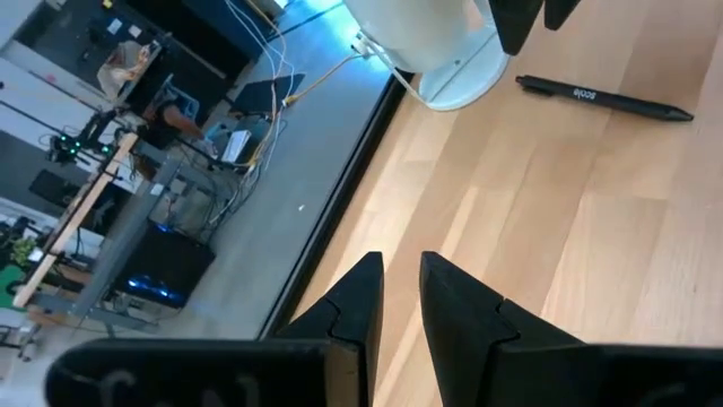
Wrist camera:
fingertips—the black pen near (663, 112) distance?
a. 24.7 centimeters b. 35.8 centimeters
a
